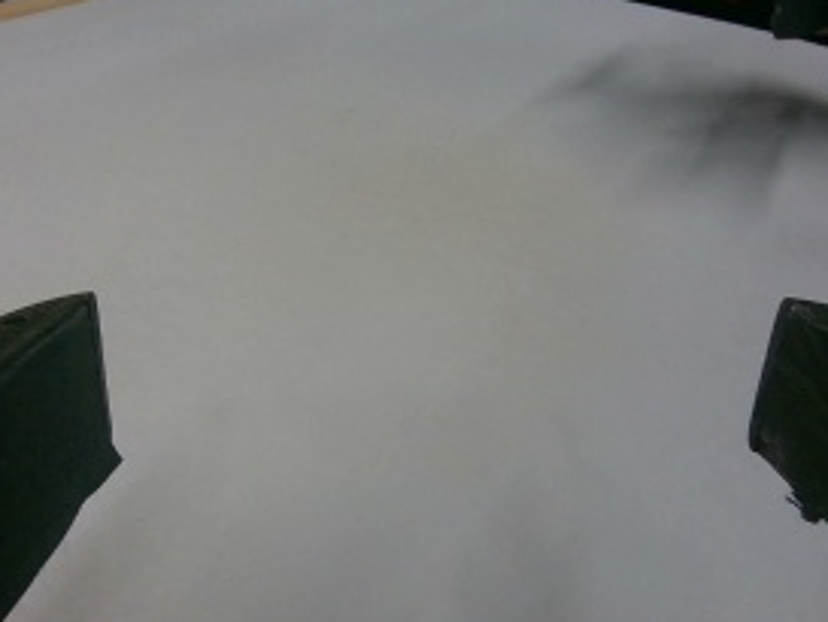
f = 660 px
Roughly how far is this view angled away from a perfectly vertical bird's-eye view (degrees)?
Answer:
49
